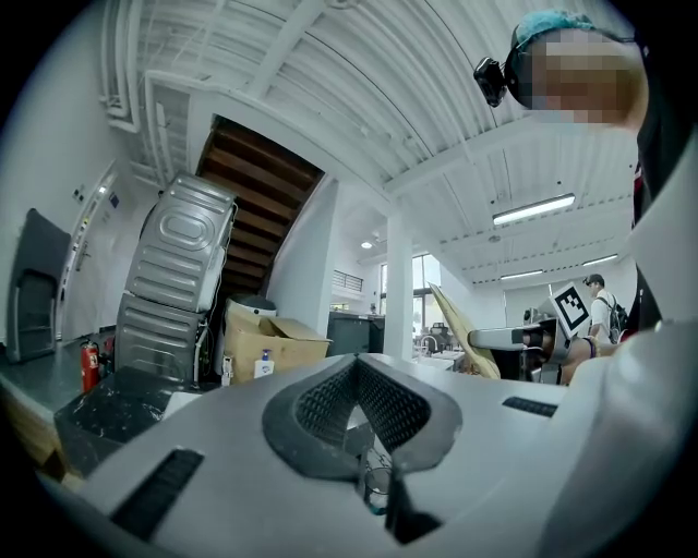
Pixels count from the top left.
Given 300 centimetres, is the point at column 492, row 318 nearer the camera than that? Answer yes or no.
no
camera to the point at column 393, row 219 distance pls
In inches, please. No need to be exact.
approximately 82 inches
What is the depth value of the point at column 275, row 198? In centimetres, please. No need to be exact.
approximately 176 centimetres
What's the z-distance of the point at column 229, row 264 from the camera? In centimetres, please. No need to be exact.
approximately 206 centimetres
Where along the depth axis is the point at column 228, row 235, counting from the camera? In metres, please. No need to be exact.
approximately 1.23 metres
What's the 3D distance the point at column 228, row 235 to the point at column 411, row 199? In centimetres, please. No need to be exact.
approximately 227 centimetres
